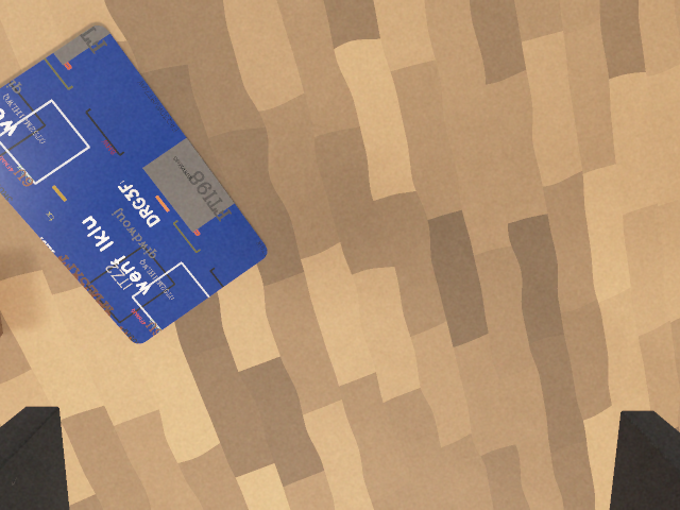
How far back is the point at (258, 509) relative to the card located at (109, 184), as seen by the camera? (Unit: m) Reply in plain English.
The point at (258, 509) sits 0.042 m further back.
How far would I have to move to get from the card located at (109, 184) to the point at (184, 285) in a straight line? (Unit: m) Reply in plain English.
Around 0.039 m.
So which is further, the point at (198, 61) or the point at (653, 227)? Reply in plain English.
The point at (653, 227) is farther.
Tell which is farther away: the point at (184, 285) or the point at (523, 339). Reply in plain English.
It's the point at (523, 339).
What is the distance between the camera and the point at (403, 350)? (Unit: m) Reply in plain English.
Roughly 0.228 m.
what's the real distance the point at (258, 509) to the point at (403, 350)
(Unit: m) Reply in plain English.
roughly 0.081 m
